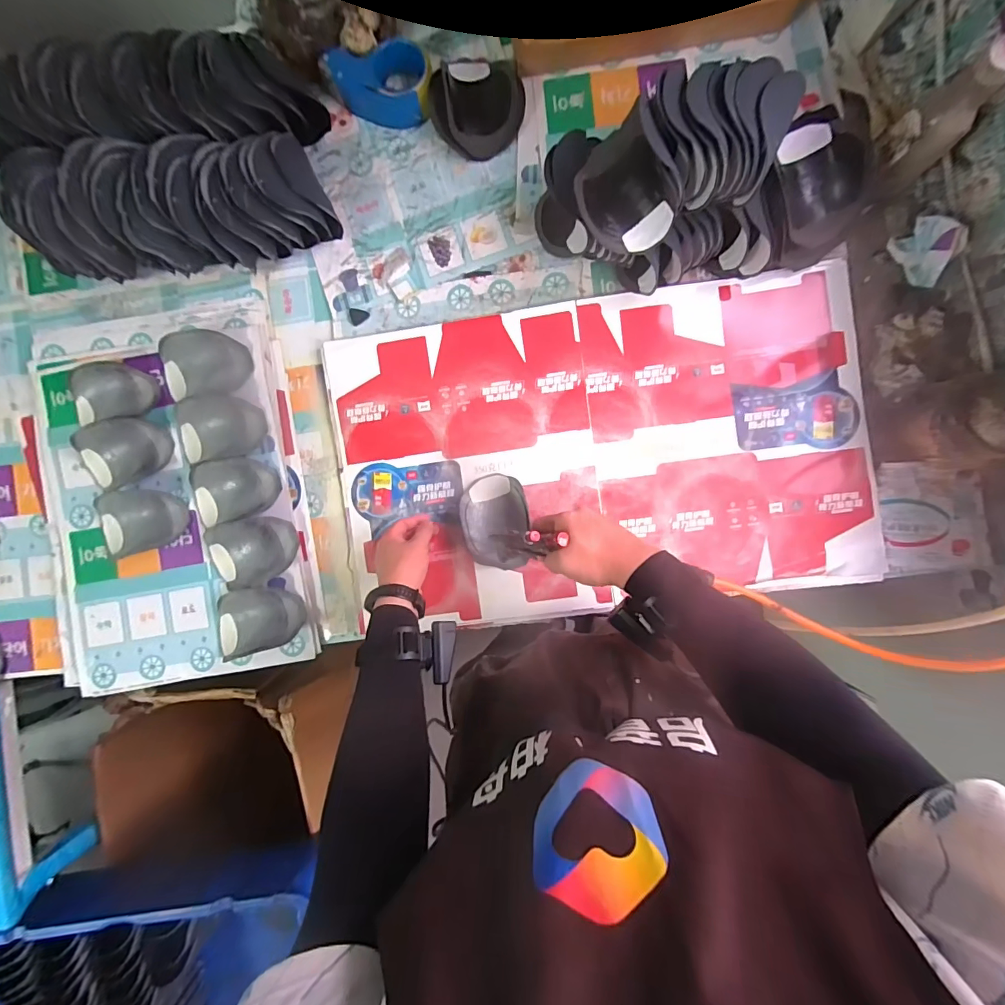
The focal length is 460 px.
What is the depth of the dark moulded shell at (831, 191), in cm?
62.4
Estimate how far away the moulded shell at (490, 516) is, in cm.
67.8
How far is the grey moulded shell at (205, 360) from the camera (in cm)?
72.0
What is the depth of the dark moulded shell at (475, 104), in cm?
68.7
